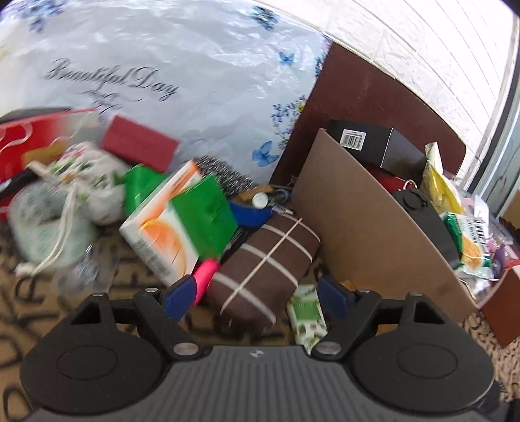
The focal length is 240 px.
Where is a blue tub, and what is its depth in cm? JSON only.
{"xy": [249, 211], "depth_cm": 24.7}
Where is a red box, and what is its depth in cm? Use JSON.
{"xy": [139, 143], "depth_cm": 19.0}
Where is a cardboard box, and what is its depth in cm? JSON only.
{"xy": [373, 228], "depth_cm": 20.4}
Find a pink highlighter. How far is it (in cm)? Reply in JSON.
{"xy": [204, 275], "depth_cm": 18.7}
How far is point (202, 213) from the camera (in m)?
0.196
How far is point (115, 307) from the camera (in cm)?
8.3
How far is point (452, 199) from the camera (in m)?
0.188
